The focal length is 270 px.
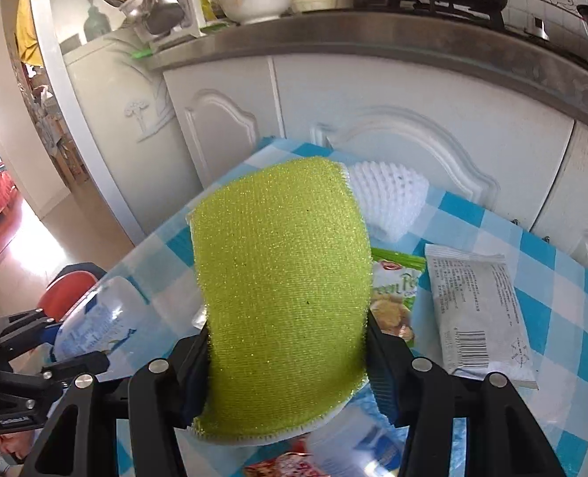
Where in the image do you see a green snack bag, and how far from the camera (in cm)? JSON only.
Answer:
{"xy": [394, 300], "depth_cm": 19.2}

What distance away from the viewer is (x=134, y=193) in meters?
0.734

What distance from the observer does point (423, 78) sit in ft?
0.779

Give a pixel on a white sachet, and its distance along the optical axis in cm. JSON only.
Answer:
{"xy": [477, 313], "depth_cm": 17.1}

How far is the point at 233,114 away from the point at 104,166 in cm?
41.1

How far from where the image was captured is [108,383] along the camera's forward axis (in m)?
0.064

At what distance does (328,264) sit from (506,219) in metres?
0.299

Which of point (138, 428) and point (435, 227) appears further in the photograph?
point (435, 227)

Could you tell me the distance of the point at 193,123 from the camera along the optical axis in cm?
62.6

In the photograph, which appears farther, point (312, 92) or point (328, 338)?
point (312, 92)

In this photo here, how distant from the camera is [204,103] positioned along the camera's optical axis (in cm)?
53.3

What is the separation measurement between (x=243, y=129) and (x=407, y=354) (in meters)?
0.521

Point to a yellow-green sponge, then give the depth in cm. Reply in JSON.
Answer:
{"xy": [284, 287], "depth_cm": 8.8}

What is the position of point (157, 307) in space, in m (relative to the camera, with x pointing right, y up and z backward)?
(-0.133, -0.066, -0.234)

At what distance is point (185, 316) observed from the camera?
8.87 inches

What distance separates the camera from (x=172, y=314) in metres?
0.227

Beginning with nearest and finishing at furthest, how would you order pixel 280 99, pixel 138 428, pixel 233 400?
pixel 138 428
pixel 233 400
pixel 280 99

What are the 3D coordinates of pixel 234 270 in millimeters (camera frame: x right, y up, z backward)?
(-20, -11, -91)

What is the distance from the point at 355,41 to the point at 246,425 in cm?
33.5

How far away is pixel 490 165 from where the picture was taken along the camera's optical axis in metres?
0.246
